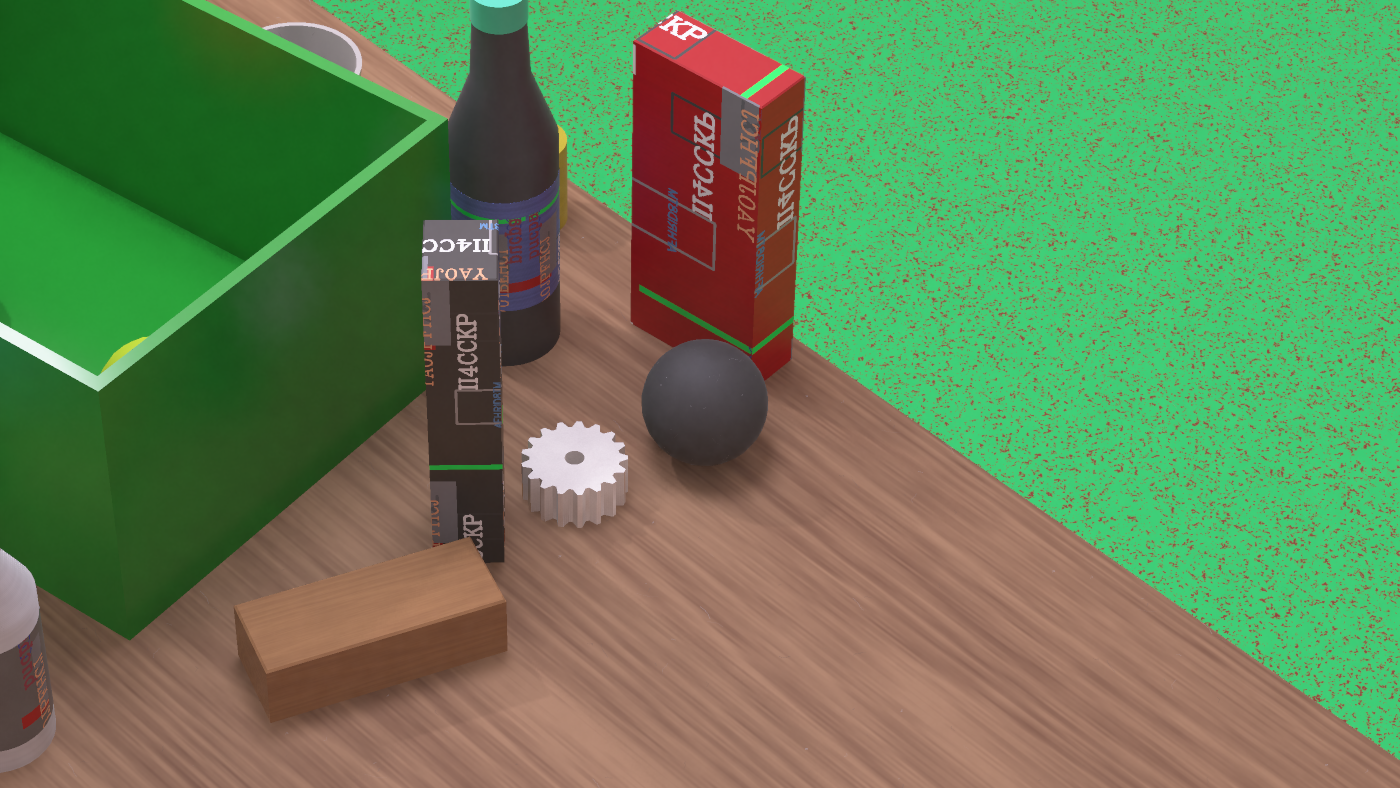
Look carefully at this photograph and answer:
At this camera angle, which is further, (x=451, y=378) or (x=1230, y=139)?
(x=1230, y=139)

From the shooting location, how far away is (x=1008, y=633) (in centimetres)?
182.6

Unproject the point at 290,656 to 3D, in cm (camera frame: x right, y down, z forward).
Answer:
(-19.9, 12.8, 175.3)

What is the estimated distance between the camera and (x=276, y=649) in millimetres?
1756

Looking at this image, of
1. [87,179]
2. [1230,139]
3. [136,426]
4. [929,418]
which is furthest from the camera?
[1230,139]

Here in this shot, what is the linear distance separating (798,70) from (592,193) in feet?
0.886

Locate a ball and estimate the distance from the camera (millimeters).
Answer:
[704, 402], 1865 millimeters

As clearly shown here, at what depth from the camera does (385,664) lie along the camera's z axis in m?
1.777

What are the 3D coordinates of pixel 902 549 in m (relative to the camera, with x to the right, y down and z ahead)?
(0.105, 0.081, 1.868)

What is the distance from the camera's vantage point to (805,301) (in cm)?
320.2

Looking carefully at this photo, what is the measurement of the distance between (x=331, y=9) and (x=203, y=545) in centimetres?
173.8

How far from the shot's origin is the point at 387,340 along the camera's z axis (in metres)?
1.895

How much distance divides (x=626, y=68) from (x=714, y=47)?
1.596m

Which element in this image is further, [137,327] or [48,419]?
[137,327]

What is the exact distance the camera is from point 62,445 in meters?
1.743

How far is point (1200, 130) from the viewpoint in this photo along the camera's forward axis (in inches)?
133.59

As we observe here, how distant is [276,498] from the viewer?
1.869 m

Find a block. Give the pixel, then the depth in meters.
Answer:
(370, 629), 1.767 meters

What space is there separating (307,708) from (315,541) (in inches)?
4.71
